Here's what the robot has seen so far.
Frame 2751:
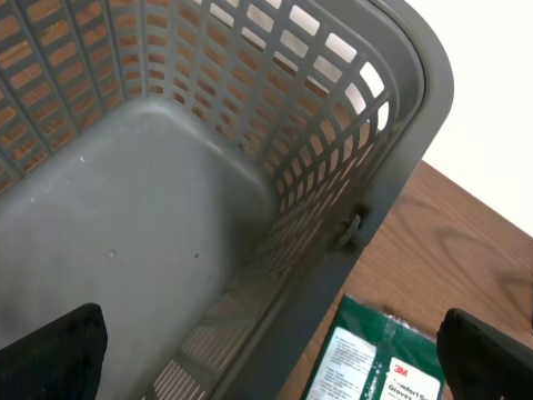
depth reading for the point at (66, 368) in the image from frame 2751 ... 3.1 inches
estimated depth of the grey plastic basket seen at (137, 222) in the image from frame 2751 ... 15.7 inches
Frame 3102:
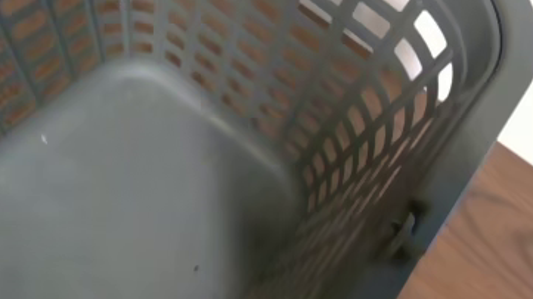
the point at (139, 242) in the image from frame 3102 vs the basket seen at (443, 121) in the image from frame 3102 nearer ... the basket seen at (443, 121) in the image from frame 3102
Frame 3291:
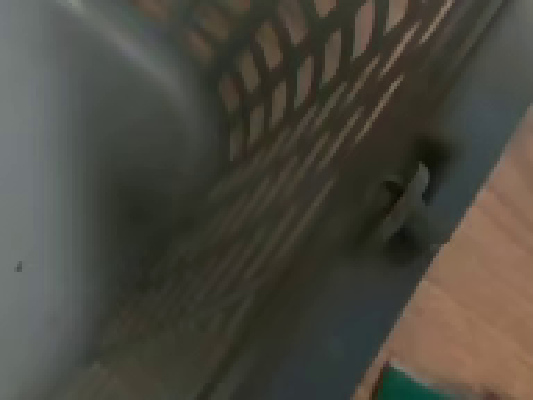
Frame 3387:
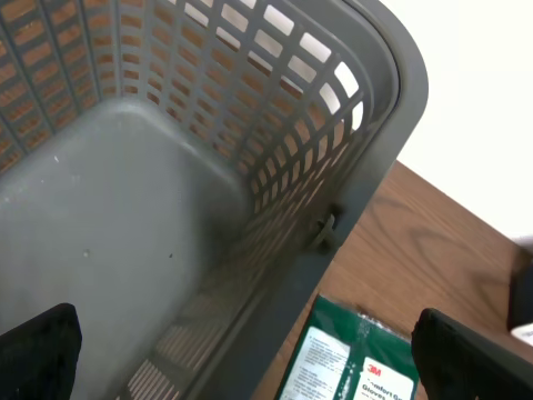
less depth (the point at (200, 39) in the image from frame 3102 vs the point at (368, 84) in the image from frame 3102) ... the point at (368, 84) in the image from frame 3102
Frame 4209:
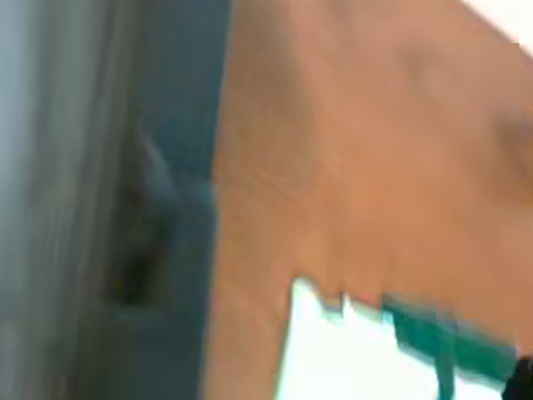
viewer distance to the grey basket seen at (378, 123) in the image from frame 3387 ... 8.5 inches
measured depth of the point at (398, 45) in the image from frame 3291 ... 10.9 inches
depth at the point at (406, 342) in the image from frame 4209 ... 17.1 inches
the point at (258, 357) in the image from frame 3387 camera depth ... 5.7 inches
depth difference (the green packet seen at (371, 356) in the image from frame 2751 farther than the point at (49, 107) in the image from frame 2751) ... 2.4 inches
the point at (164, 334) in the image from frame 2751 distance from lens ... 14.2 inches
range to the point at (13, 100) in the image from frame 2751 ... 11.9 inches
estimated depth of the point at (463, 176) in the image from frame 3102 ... 7.1 inches
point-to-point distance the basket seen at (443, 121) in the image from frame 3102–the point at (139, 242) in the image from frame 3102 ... 11.3 inches
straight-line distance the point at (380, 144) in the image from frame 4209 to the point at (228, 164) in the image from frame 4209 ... 5.2 inches
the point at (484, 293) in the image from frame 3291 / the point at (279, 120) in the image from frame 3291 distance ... 6.7 inches
